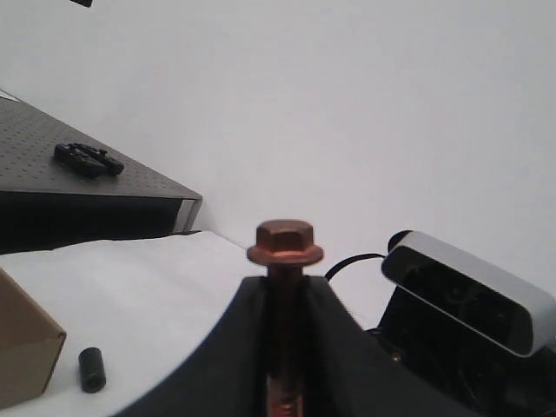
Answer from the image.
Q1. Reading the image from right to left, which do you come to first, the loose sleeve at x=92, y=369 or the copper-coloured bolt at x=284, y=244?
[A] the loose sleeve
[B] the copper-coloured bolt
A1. B

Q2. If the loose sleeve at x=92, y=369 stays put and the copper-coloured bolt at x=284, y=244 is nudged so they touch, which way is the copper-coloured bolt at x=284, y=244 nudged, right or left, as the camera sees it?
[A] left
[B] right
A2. A

